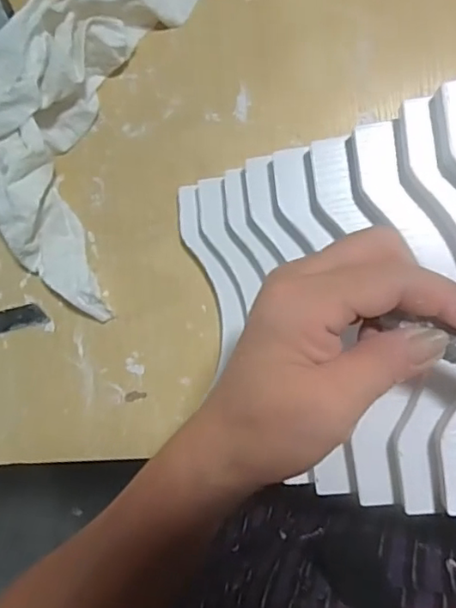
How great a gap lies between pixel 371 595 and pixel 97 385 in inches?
8.78

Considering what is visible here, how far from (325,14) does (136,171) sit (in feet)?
0.575

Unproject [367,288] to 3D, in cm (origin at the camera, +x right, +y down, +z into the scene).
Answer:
(5.2, -0.6, 20.9)

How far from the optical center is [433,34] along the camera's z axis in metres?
0.369

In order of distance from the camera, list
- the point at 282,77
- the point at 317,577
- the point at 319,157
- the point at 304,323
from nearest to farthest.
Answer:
the point at 304,323 < the point at 319,157 < the point at 317,577 < the point at 282,77

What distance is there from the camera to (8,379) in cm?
42.8

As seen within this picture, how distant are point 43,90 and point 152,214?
0.367 feet

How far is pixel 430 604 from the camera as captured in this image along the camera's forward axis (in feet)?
1.010

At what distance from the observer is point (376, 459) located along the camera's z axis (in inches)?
11.63

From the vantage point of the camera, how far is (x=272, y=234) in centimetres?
33.5

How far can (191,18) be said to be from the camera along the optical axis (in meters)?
0.397

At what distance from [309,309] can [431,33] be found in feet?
0.887

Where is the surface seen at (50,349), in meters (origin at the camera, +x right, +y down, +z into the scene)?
(-0.132, 0.033, 0.422)

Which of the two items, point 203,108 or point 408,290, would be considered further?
point 203,108

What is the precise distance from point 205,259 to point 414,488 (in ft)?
0.623

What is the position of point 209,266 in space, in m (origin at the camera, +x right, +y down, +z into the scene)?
(-0.012, -0.026, 0.380)

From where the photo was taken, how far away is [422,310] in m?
0.215

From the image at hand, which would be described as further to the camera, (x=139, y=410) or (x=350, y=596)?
(x=139, y=410)

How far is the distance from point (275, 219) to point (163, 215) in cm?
10.8

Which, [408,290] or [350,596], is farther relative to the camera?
[350,596]

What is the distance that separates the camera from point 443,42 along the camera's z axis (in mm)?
368

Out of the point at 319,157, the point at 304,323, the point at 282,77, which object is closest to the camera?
the point at 304,323

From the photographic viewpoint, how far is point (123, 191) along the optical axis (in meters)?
0.409
